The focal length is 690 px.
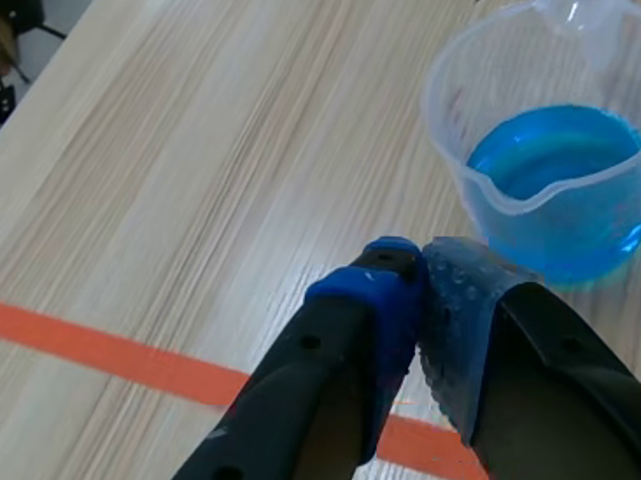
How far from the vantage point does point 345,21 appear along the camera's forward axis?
43.7 cm

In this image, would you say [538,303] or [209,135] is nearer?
[538,303]

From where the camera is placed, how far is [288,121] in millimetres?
403

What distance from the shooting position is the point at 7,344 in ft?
1.247

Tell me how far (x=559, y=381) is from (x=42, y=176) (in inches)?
16.89

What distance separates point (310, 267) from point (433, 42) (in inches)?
6.17

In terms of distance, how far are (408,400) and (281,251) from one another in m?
0.108

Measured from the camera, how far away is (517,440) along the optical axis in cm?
9.3

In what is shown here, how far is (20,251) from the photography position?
419mm

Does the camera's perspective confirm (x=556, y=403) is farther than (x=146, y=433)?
No

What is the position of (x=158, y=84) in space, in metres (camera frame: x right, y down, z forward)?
(-0.106, -0.102, 0.466)

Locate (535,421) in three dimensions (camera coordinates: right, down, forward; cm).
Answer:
(2.8, 2.4, 8.7)

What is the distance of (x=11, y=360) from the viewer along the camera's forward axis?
1.224ft

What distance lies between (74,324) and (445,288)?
0.301 m

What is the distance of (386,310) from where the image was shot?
0.099 metres

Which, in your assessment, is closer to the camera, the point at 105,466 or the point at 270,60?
the point at 105,466

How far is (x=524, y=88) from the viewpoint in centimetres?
29.0

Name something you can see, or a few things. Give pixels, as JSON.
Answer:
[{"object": "beaker", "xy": [559, 151]}]
